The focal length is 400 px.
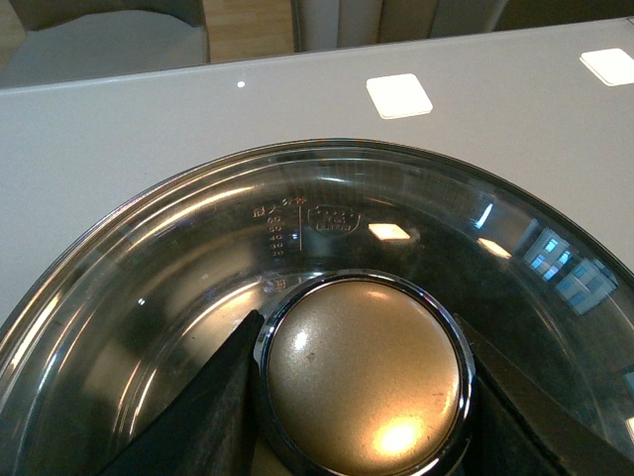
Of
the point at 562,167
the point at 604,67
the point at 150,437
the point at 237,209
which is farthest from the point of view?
the point at 604,67

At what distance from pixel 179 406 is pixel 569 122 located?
0.505 meters

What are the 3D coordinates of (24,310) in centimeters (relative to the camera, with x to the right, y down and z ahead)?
(-10.6, 2.4, 14.3)

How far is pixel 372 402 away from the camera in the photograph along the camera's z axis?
7.7 centimetres

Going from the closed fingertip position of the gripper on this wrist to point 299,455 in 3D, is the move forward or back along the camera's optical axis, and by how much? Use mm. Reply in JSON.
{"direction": "back", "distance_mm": 29}

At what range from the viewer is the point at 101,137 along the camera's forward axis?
0.397m

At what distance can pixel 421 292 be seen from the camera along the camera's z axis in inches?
3.53

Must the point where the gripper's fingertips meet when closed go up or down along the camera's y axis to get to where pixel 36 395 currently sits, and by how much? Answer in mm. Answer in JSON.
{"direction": "down", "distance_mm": 32}

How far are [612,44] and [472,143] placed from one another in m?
0.299

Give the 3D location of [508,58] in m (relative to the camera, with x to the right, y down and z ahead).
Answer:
(0.245, -0.236, 0.498)

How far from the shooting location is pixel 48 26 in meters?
1.014

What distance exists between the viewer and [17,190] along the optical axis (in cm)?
35.8

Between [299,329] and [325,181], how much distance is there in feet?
0.420

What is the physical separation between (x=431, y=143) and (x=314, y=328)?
1.206 ft

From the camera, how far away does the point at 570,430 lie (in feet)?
0.203

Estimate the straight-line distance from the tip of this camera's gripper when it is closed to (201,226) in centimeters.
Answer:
10.7

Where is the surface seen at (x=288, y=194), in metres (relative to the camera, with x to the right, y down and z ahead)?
(-0.013, -0.024, 0.193)

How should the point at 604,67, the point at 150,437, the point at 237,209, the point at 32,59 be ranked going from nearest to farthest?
1. the point at 150,437
2. the point at 237,209
3. the point at 604,67
4. the point at 32,59

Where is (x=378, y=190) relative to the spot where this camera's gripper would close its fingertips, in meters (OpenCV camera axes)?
(0.024, -0.049, 0.104)

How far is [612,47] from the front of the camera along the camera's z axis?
0.516 m

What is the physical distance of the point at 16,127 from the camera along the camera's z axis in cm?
40.0

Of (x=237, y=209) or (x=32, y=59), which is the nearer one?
(x=237, y=209)

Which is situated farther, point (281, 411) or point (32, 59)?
point (32, 59)

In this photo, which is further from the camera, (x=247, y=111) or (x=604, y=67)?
(x=604, y=67)

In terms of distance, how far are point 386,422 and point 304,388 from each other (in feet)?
0.056

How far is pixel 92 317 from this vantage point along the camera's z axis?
0.159 m

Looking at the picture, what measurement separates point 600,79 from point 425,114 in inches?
9.42
